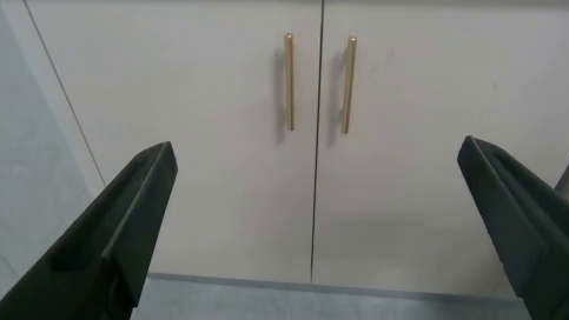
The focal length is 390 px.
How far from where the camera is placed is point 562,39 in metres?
0.456

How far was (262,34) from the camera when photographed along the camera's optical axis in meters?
0.499

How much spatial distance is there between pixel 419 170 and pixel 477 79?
17.1cm

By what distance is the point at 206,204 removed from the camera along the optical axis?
0.721 meters

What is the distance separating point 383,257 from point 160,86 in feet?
1.746

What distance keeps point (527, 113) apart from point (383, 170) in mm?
220

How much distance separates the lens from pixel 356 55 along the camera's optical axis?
0.502 meters

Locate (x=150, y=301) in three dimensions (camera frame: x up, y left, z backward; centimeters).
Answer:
(-36.0, 34.1, -94.8)

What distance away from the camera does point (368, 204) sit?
0.674 m

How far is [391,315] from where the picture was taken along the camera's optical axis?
35.64 inches

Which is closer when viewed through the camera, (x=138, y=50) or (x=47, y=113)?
(x=138, y=50)

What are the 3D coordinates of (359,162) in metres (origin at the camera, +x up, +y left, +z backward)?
(-0.006, -0.121, -0.616)

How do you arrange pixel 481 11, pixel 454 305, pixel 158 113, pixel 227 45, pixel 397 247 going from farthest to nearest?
pixel 454 305, pixel 397 247, pixel 158 113, pixel 227 45, pixel 481 11

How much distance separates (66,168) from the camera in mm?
665

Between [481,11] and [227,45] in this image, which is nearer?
[481,11]

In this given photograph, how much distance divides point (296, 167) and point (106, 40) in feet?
1.114

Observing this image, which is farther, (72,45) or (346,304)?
(346,304)

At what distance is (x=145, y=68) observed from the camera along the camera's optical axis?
55.3 centimetres

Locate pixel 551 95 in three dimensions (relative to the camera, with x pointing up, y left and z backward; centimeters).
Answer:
(8.7, -36.2, -50.4)

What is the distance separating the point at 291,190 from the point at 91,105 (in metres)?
0.356

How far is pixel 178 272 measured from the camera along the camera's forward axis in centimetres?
87.8

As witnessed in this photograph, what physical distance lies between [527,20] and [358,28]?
20.0cm

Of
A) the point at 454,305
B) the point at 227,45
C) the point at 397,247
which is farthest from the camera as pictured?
the point at 454,305
